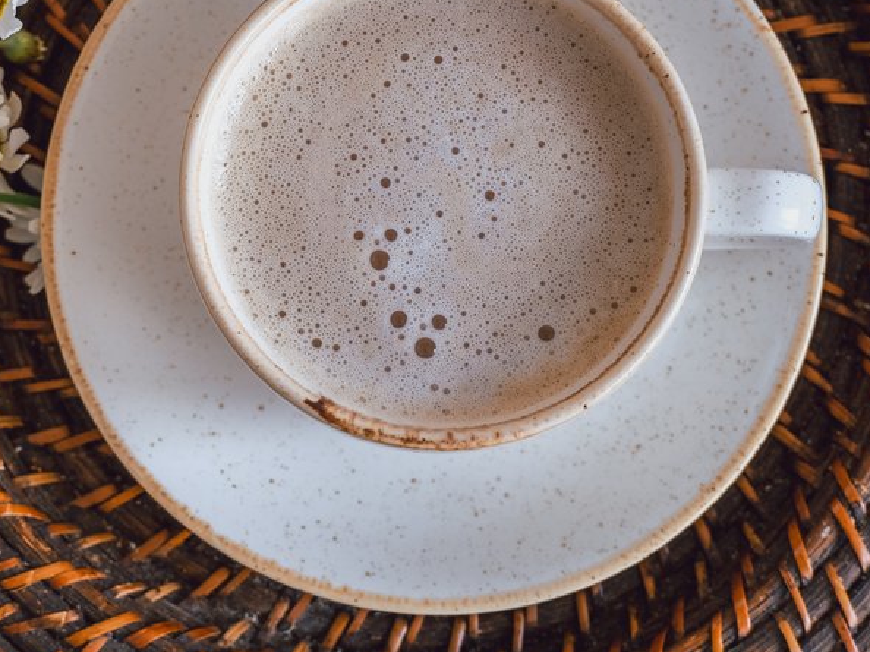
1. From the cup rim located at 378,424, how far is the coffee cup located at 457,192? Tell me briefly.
Around 4.5 cm, point to point.
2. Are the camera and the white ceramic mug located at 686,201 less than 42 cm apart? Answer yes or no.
Yes
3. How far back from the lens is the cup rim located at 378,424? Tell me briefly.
33.7 cm or so.
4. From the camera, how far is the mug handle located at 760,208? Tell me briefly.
33.4 cm or so.
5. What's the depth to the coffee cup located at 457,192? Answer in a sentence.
The depth is 34.8 cm.
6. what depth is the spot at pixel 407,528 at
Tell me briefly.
Approximately 36.0 cm.
